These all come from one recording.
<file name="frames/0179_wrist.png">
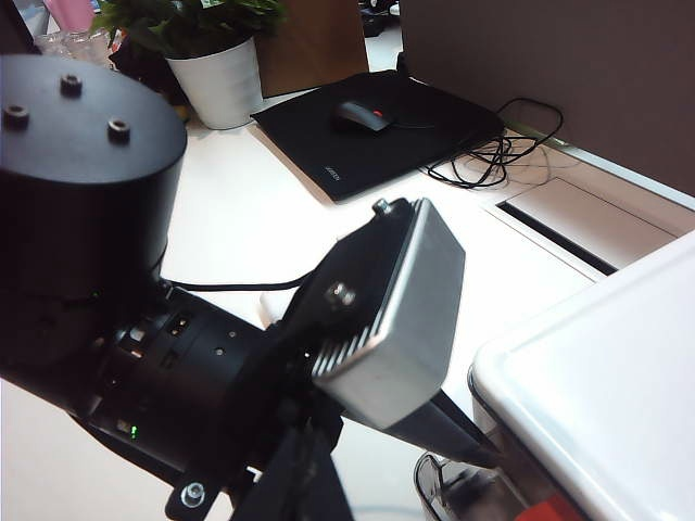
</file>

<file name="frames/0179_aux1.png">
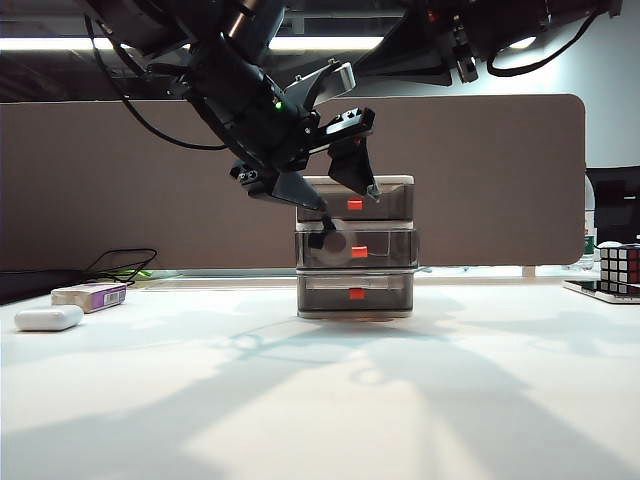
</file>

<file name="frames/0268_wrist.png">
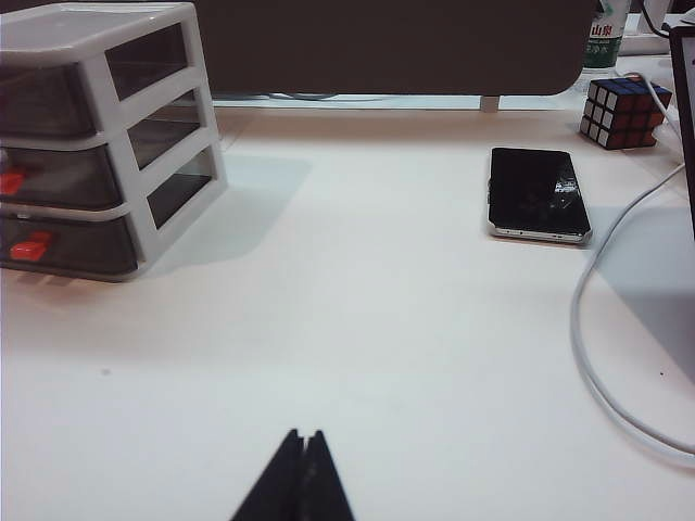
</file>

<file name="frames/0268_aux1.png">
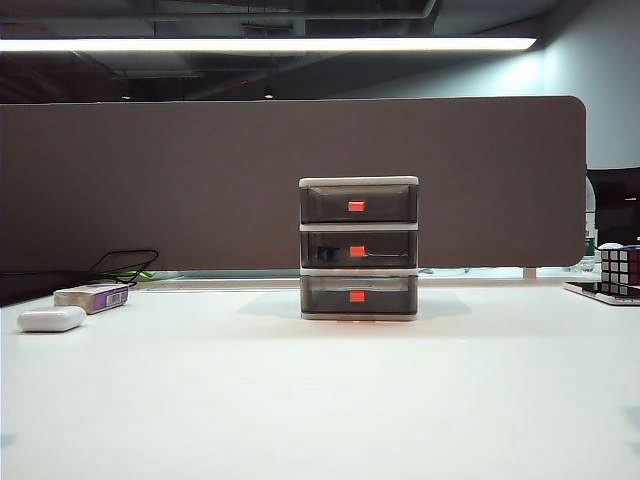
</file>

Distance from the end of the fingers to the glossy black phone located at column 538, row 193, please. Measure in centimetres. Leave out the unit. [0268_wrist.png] 38.7
